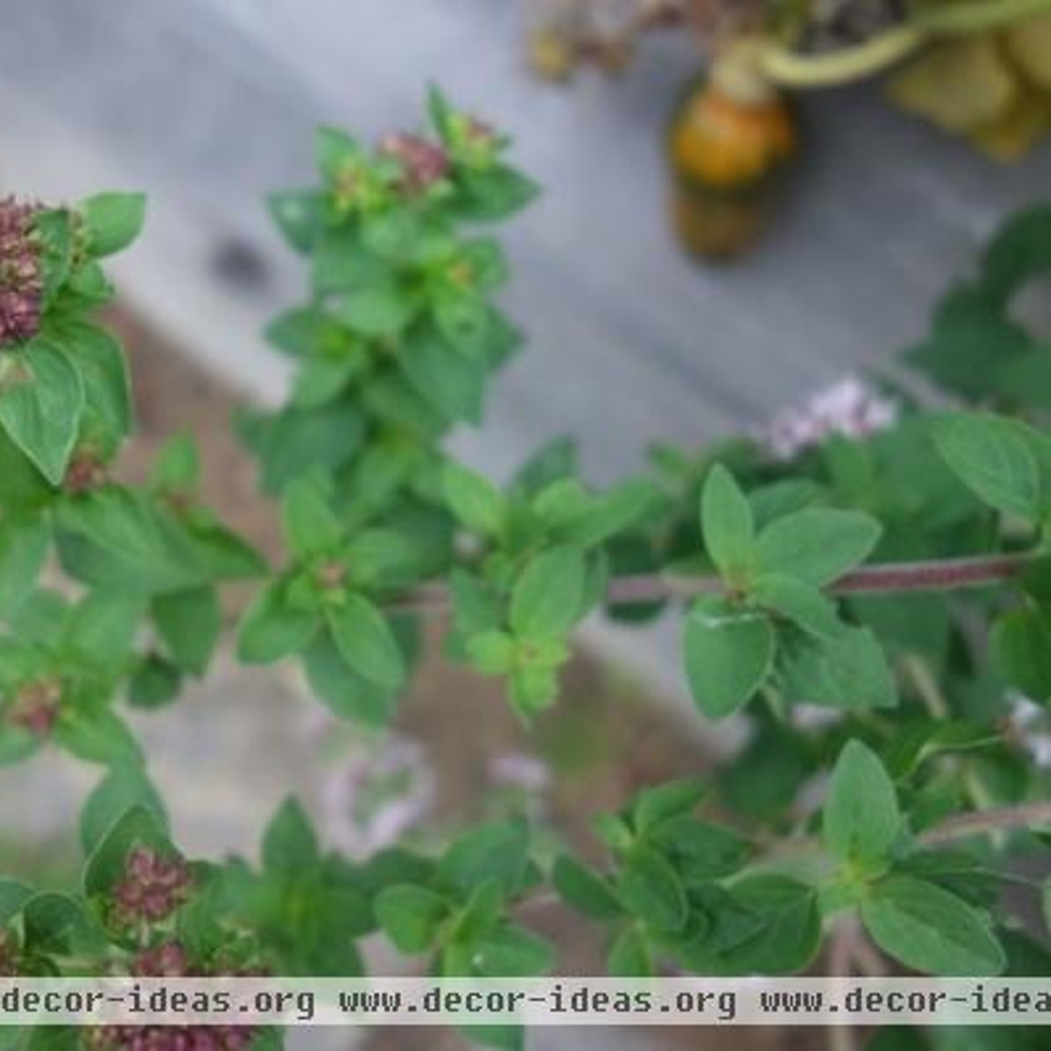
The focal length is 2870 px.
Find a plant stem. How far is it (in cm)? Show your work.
Location: (841, 588)
Edge pixels: (393, 604), (1036, 557)
Apparent size = √((1036 - 393)² + (604 - 557)²) = 645 px
Actual size ≈ 10.6 cm
Depth = focal length · actual size / apparent size = 2870 · 10.6 / 645 = 47.2 cm
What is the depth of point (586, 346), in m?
0.680
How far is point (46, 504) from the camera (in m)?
0.486
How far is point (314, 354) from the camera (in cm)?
55.2
